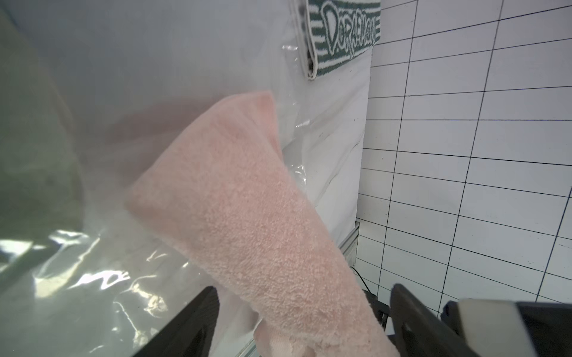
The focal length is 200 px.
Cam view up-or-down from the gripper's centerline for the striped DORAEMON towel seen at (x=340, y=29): up
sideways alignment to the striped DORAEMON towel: 0.079 m to the right
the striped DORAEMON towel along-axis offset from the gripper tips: 0.345 m
